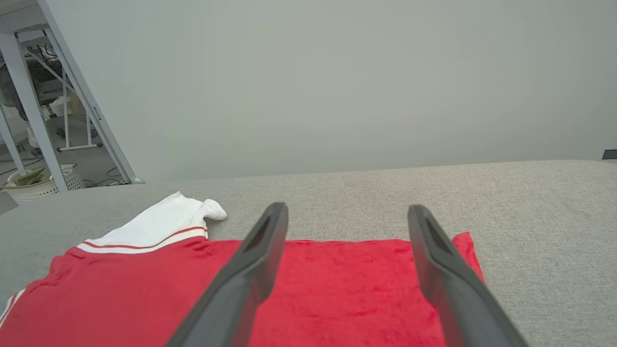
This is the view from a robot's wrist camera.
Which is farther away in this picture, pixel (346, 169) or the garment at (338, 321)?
pixel (346, 169)
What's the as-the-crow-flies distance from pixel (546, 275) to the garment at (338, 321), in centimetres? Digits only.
17.4
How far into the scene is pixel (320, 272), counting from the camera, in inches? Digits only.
10.7
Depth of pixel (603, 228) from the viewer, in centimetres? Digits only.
25.9
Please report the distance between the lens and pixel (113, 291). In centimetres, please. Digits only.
30.4
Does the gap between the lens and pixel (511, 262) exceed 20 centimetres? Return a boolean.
true
